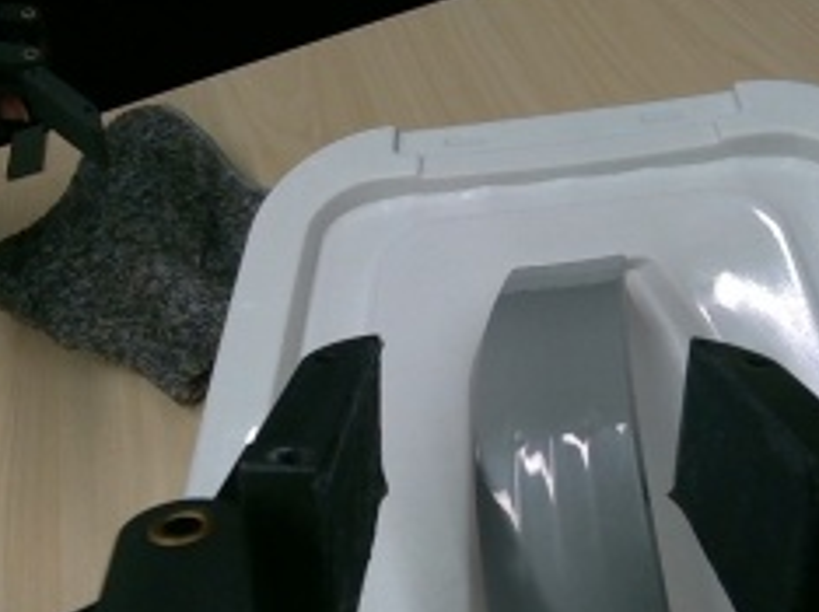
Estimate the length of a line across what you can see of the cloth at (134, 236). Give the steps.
Real span ≈ 12.6 cm
Edges: (78, 349), (191, 124)
Span in the image = sqrt((191 - 78)^2 + (349 - 124)^2) = 252 px
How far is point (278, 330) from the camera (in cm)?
19.0
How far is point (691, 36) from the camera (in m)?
0.432
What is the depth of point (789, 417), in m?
0.079
